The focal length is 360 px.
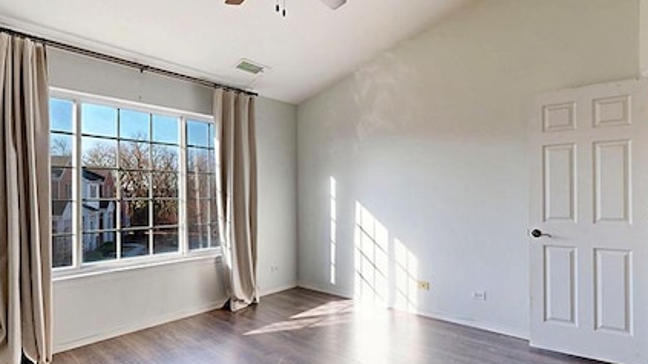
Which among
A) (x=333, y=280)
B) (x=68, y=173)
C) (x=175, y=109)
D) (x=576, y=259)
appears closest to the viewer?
(x=576, y=259)

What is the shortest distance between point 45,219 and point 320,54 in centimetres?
295

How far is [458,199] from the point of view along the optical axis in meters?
3.58

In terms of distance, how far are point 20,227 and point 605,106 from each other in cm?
458

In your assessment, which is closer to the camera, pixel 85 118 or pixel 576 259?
pixel 576 259

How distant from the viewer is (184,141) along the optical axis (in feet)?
13.5

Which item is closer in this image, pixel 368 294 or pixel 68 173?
pixel 68 173

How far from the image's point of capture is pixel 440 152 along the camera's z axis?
3.74 metres

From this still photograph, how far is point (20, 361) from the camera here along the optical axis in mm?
2734

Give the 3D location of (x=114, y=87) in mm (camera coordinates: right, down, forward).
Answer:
(-1972, -884, 3541)

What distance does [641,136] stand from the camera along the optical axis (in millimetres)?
2609

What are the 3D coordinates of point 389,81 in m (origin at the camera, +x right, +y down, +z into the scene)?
(0.77, -1.15, 4.18)

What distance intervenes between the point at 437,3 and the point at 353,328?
10.7ft

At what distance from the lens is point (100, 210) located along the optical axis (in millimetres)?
3531

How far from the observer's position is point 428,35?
386 cm

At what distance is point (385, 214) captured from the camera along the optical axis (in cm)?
418

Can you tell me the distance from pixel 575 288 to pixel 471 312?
979 mm

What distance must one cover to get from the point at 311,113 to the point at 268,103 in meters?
0.59

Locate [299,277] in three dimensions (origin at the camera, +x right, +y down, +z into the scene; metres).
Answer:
(-0.33, 1.37, 5.14)

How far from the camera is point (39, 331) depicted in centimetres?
280

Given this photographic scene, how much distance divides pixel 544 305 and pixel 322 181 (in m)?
2.89

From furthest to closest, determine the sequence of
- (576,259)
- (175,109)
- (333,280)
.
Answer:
1. (333,280)
2. (175,109)
3. (576,259)
